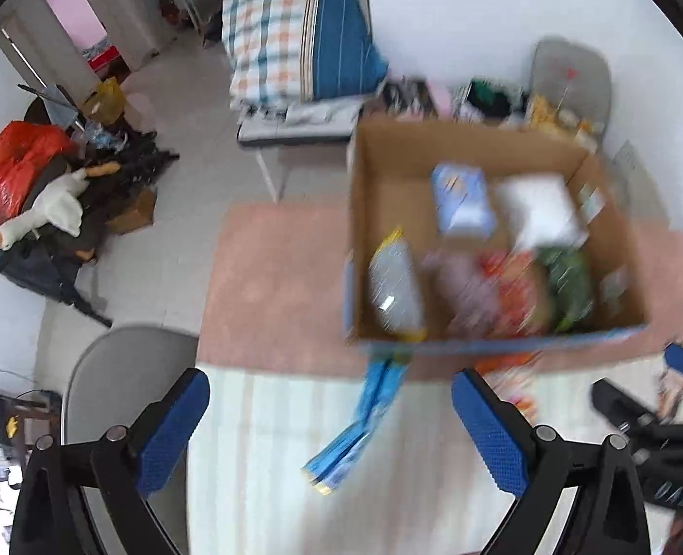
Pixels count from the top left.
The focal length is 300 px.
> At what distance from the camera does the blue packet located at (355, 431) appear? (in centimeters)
~27.6 centimeters
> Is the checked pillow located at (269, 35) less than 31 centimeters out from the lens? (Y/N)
N
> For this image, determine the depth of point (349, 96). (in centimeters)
~82.8 centimeters
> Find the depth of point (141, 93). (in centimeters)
~213.4 centimeters
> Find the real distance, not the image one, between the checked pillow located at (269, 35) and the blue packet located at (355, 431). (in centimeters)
~103.3 centimeters
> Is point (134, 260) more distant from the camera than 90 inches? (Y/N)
N
